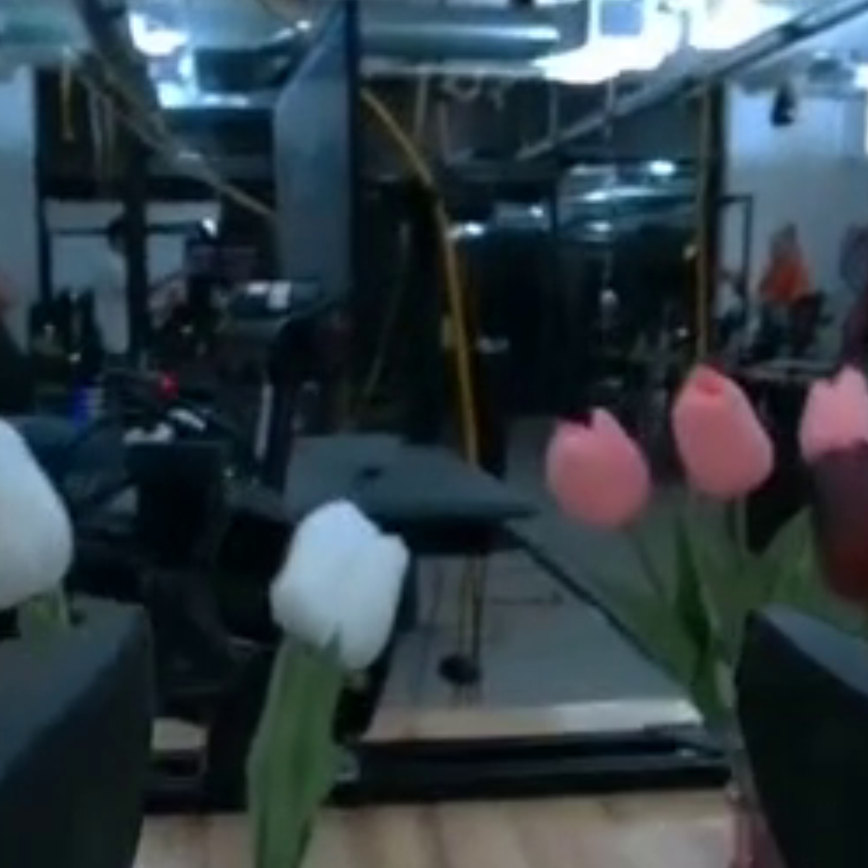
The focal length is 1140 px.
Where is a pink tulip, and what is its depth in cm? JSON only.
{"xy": [593, 467], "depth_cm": 45.6}
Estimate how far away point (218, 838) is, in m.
0.765
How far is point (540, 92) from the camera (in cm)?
555.5
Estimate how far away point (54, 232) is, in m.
5.420
